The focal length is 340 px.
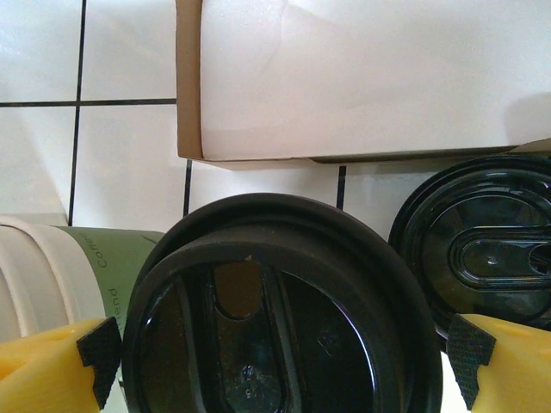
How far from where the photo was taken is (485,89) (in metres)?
0.139

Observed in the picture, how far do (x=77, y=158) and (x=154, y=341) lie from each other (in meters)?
0.217

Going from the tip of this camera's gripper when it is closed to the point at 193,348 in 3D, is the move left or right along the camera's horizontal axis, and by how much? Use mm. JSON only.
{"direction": "left", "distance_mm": 22}

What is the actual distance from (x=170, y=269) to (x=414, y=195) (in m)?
0.117

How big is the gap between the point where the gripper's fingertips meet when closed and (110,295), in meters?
0.077

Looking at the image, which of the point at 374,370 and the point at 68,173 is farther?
the point at 68,173

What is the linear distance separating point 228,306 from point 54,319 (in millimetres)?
62

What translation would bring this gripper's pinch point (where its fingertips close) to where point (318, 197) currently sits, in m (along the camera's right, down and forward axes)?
(0.023, -0.042, 0.104)

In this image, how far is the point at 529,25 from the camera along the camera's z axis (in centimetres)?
13.4

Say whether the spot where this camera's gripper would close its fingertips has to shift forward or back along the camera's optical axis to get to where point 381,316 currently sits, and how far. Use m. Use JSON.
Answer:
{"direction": "back", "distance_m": 0.022}

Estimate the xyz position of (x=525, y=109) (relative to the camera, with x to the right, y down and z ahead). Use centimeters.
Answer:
(10.1, -4.0, 13.5)

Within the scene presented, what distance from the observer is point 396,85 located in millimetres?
150

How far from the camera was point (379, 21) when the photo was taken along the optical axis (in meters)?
0.151

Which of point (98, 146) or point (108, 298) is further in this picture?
point (98, 146)

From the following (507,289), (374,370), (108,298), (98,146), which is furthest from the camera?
(98,146)

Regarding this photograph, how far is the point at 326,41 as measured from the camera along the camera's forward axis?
159 mm

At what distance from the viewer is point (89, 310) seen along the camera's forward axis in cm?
11.7

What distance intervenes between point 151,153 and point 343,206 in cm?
13.5

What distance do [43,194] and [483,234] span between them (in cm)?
29.9

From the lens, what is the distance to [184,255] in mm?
77

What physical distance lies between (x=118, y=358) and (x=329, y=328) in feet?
0.198

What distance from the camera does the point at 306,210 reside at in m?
0.083

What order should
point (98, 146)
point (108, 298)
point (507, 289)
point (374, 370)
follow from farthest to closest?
point (98, 146)
point (507, 289)
point (108, 298)
point (374, 370)

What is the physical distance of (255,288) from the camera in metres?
0.078

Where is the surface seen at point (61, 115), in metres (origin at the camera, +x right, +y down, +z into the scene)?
(-0.164, -0.072, 0.258)

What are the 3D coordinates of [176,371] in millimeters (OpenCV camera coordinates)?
(-25, 41, 86)
